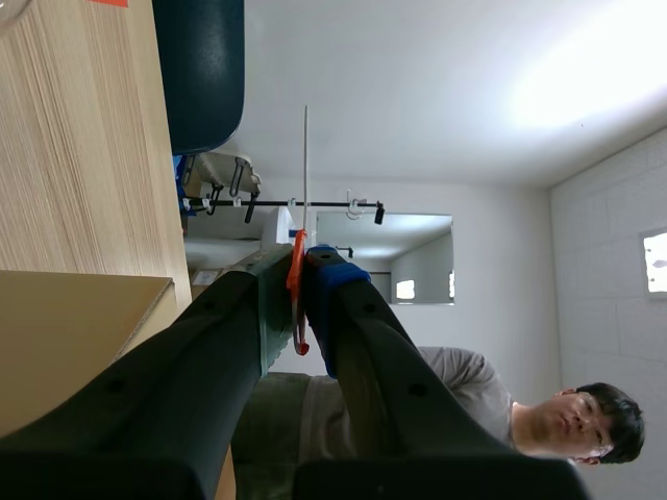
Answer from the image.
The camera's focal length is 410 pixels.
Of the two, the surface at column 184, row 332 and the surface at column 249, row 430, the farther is the surface at column 249, row 430.
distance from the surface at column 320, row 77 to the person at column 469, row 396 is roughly one hundred eighteen centimetres
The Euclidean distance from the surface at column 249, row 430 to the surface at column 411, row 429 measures one hundred twelve centimetres.
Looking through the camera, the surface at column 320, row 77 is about one hundred fifty centimetres away.
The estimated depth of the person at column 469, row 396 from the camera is ninety-seven centimetres.
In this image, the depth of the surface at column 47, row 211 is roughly twenty-seven centimetres.
